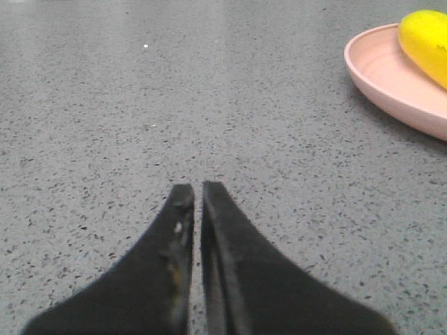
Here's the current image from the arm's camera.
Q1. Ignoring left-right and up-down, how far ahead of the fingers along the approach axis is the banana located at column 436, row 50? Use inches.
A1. That'd be 7.4 in.

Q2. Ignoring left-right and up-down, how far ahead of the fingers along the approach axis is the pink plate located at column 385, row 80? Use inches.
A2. That'd be 8.1 in.

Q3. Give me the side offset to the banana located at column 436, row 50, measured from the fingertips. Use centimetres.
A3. Roughly 17.0 cm right.

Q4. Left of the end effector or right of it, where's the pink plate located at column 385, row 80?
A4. Right, that's it.

